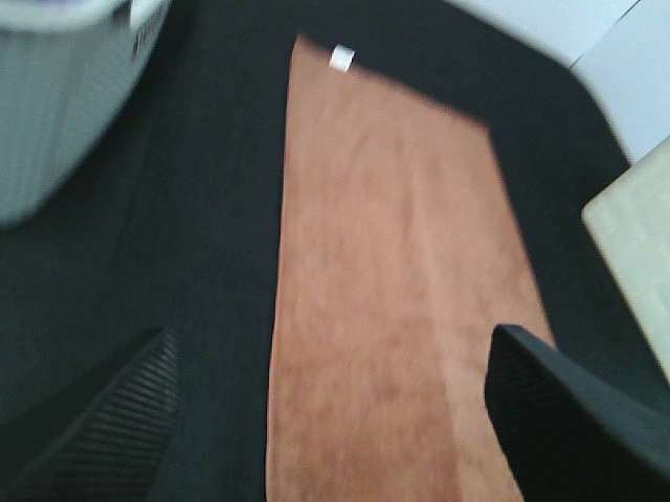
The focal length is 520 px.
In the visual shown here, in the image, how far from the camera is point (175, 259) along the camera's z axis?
1.273ft

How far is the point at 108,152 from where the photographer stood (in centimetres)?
41.4

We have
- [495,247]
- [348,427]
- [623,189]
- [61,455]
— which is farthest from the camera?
[623,189]

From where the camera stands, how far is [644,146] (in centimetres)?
104.8

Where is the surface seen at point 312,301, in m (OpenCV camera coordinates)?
(-0.017, 0.062, 0.431)

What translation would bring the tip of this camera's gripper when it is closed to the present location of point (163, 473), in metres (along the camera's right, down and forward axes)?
(-0.099, 0.111, 0.183)

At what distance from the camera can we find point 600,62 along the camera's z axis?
1175 mm

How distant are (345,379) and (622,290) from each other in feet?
1.63

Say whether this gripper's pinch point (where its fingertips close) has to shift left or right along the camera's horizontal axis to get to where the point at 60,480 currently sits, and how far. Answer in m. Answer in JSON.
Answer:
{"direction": "left", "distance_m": 0.037}

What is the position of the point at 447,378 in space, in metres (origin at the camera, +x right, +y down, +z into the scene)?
(0.102, 0.133, 0.461)

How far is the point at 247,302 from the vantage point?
0.40m

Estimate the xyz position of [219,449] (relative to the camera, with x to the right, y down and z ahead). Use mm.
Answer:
(-72, 139, 328)

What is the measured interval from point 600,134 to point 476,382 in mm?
749

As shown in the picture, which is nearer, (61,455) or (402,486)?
(61,455)

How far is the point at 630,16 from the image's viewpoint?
113.1 cm

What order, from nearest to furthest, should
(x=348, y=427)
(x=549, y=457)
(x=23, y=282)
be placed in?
1. (x=549, y=457)
2. (x=23, y=282)
3. (x=348, y=427)

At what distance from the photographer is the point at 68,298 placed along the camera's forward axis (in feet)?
1.09

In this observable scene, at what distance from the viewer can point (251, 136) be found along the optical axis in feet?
1.68

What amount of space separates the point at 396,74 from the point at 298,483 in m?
0.56

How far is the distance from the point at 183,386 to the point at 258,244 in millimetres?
137

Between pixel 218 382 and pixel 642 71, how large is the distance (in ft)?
3.65

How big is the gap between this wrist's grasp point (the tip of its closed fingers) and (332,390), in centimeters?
28.8

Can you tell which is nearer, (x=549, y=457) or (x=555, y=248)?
(x=549, y=457)

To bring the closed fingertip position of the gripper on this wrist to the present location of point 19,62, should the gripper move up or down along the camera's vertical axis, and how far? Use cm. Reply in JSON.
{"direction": "up", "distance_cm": 10.0}

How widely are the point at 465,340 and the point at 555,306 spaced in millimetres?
174

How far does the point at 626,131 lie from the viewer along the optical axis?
1.09 m

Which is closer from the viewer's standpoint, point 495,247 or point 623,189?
point 495,247
